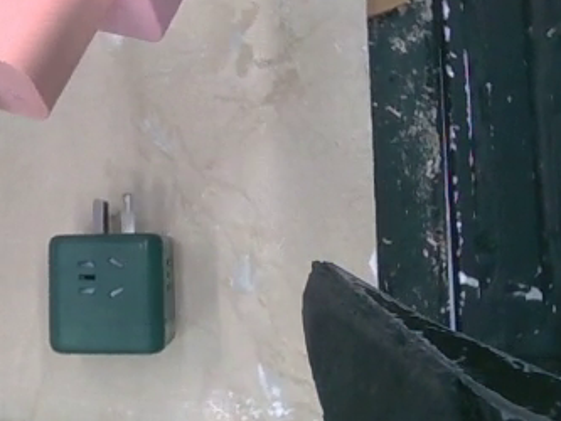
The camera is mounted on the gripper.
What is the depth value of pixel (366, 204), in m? 0.40 m
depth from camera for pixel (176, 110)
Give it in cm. 40 cm
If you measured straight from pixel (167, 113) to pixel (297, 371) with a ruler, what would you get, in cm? 16 cm
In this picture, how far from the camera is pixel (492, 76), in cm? 41 cm
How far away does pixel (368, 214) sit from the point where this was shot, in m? 0.40 m
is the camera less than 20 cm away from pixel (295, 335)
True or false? false
